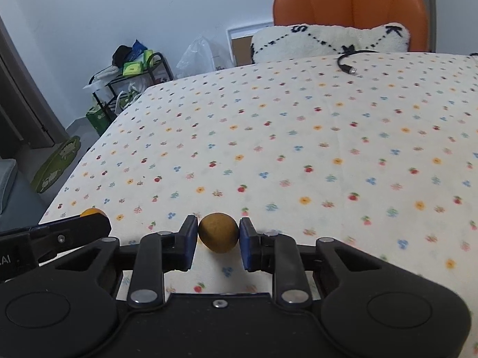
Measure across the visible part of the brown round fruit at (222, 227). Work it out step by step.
True size ≈ 2.0 cm
Opposite edges: (205, 245), (232, 218)
Apparent size = √((232 − 205)² + (245 − 218)²) = 38 px
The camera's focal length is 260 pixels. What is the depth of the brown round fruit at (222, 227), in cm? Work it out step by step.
Depth = focal length × true size ÷ apparent size = 260 × 2.0 ÷ 38 = 13.7 cm
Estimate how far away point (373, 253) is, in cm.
13.3
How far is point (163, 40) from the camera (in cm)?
163.8
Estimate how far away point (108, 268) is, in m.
0.07
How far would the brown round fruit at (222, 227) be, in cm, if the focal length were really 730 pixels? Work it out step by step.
Depth = focal length × true size ÷ apparent size = 730 × 2.0 ÷ 38 = 38.4 cm
